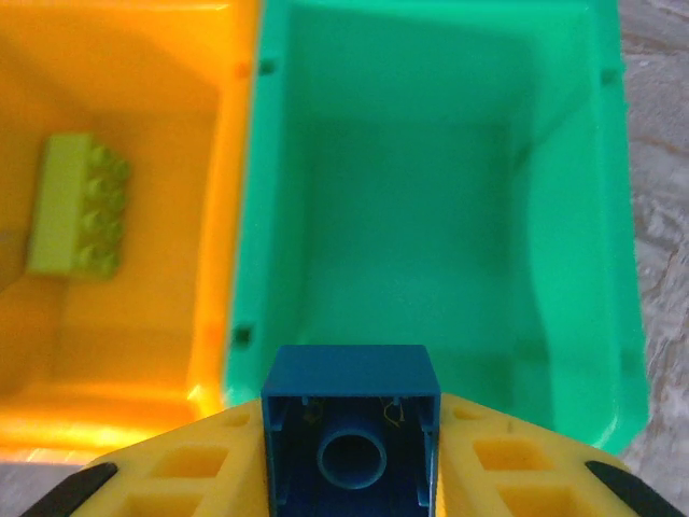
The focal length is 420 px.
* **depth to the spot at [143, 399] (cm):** 19
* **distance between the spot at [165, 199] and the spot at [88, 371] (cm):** 9
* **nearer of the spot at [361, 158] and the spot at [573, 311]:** spot at [573, 311]
